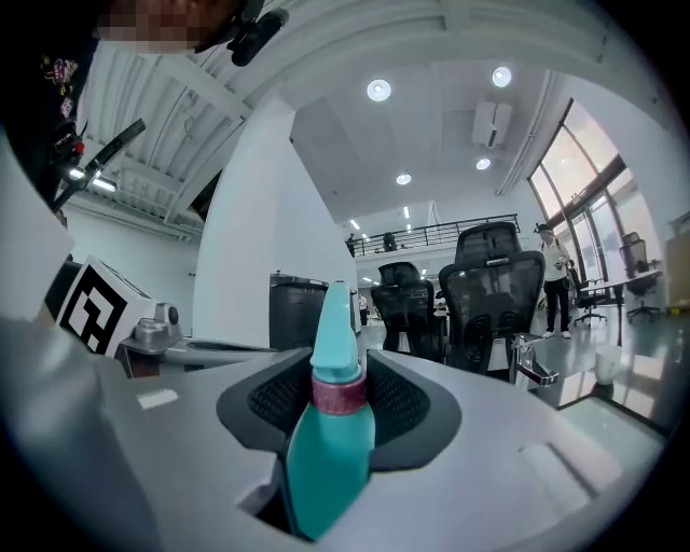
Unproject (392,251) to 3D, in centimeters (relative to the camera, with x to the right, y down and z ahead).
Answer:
(166.7, -69.8, 547.1)

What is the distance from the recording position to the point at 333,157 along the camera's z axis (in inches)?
178.87

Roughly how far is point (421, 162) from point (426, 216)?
2.703 m

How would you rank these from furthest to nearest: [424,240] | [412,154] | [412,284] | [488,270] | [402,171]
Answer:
1. [424,240]
2. [402,171]
3. [412,154]
4. [412,284]
5. [488,270]

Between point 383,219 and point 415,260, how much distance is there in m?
2.692

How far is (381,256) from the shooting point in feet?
18.398

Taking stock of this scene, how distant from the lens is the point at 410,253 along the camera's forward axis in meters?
5.223

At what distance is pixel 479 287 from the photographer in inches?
24.14

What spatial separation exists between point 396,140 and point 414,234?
131.73 inches

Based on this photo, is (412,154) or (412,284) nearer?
(412,284)

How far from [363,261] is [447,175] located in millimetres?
4218

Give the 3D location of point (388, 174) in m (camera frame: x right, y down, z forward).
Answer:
(1.464, -3.258, 4.860)

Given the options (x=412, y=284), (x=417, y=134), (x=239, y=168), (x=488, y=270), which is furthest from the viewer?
(x=417, y=134)

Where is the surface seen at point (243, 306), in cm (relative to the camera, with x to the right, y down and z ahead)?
(-39.5, 13.6, 57.0)

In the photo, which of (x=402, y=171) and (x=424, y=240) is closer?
(x=402, y=171)

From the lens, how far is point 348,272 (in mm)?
3943

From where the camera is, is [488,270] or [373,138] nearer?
[488,270]

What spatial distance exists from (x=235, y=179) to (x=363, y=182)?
5.572 m

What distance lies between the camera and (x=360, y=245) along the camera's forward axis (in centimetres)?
703.3

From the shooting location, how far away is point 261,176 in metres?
0.703

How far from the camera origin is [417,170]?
454.0cm

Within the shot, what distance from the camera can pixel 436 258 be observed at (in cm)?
498.8

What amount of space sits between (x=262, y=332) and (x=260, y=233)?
44.0 centimetres
